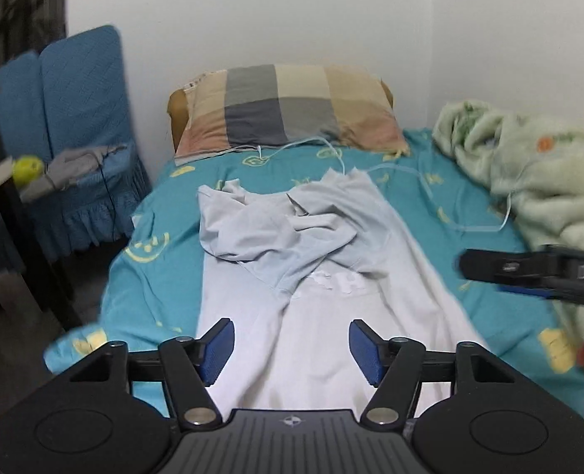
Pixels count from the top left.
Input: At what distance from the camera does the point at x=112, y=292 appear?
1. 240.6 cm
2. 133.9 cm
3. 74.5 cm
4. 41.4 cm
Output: 4.
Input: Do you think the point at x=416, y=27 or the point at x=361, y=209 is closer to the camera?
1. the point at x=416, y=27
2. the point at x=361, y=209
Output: 2.
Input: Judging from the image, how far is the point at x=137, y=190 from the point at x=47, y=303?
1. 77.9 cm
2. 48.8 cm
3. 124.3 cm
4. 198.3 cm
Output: 2.
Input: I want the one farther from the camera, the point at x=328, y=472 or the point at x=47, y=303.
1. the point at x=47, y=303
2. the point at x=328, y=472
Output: 1.
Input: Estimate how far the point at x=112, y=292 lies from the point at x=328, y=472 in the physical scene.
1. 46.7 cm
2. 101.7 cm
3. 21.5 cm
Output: 1.
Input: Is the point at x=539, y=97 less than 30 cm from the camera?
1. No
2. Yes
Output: 1.
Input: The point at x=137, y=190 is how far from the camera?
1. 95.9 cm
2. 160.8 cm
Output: 1.
